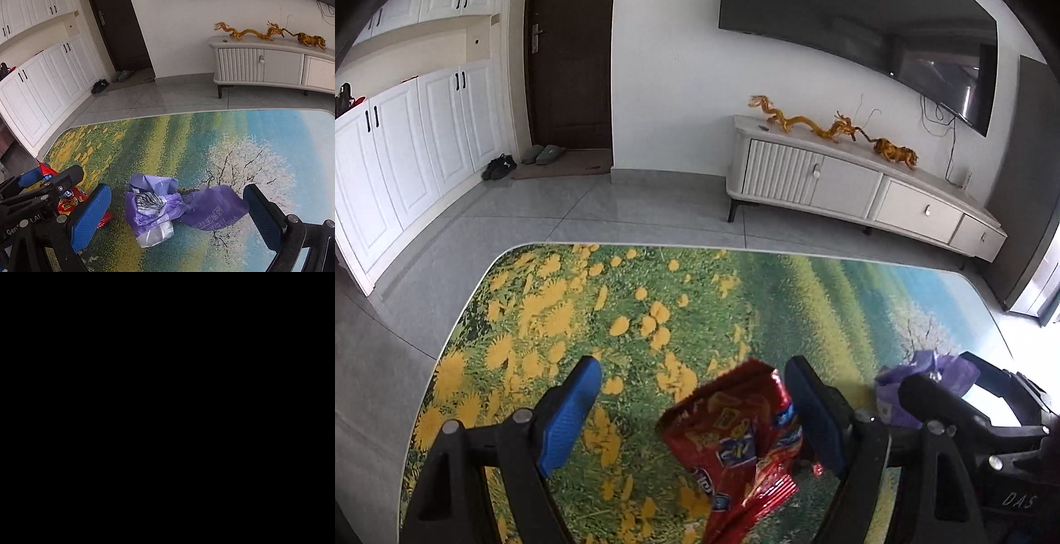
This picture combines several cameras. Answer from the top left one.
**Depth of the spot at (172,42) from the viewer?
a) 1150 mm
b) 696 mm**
a)

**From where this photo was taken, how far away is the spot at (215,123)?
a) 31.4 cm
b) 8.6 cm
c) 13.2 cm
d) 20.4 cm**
d)

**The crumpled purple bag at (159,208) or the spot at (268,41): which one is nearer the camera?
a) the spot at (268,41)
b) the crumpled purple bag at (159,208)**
b)

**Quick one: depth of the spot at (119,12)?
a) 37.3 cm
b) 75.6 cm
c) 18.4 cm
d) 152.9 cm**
d)

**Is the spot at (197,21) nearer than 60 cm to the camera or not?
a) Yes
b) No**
b)

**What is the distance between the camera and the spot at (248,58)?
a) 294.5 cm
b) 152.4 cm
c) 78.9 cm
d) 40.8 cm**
c)

